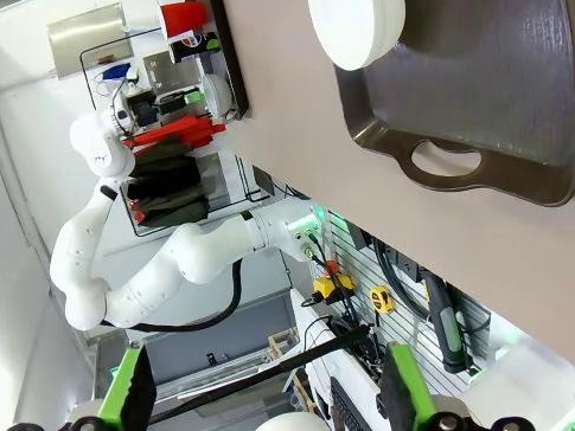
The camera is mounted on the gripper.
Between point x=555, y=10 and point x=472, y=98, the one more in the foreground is point x=555, y=10.
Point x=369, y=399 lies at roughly 1015 mm from the camera.
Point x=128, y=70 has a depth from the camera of 3603 mm.
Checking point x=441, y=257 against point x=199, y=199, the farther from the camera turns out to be point x=199, y=199.
